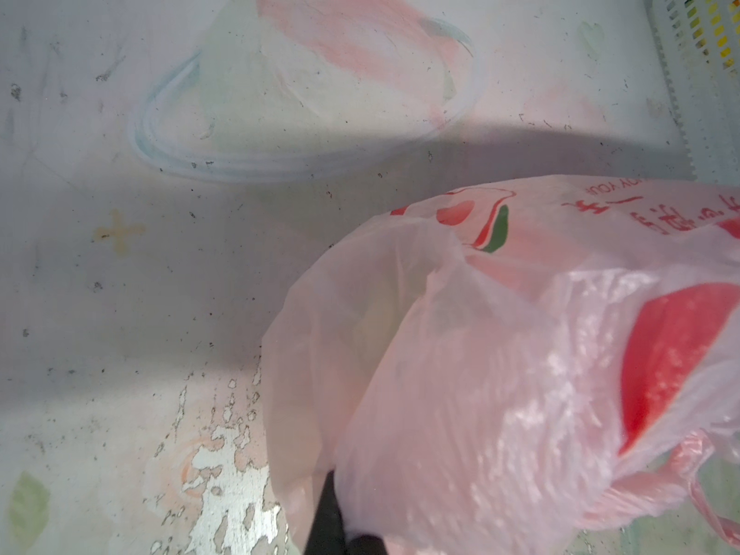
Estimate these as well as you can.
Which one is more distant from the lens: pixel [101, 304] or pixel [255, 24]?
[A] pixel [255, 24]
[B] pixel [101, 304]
[A] pixel [255, 24]
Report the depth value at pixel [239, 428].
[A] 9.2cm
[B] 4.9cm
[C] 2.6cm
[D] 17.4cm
[D] 17.4cm
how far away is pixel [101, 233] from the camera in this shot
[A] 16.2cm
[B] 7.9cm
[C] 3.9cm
[A] 16.2cm
